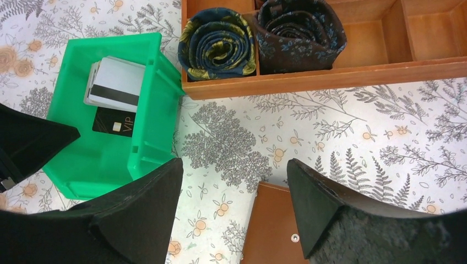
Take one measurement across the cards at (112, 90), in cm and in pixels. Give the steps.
Physical size ≈ 5.9 cm
Opposite edges: (109, 108), (120, 59)
Size in the image = √((120 − 109)² + (108 − 59)²) = 50 px
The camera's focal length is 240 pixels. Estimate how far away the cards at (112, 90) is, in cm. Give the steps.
Depth = focal length × physical size / size in the image = 240 × 5.9 / 50 = 28.3 cm
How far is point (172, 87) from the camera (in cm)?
27.8
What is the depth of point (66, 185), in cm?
25.8
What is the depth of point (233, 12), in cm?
27.0
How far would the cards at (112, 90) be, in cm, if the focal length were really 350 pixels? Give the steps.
Depth = focal length × physical size / size in the image = 350 × 5.9 / 50 = 41.3 cm
